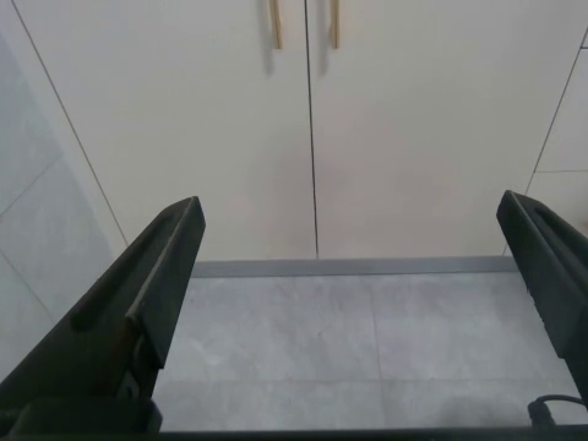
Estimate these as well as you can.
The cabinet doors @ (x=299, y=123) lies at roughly 0.691 m from the camera.
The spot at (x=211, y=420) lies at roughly 0.769 m from the camera.
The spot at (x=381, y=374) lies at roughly 0.816 m from the camera.
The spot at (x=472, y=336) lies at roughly 0.860 m from the camera.
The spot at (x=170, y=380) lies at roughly 0.839 m from the camera.
